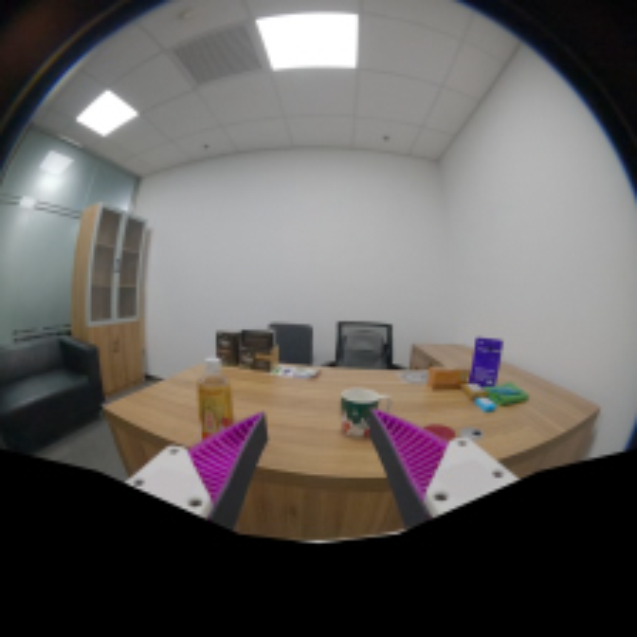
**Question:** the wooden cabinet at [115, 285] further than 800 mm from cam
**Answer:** yes

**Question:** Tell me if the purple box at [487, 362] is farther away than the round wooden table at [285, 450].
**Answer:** yes

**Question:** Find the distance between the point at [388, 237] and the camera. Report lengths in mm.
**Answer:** 2076

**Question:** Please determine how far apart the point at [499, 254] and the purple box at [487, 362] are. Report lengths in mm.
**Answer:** 905

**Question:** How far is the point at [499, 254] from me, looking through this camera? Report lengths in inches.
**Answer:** 49.1

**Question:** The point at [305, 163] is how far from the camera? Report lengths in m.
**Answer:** 2.053

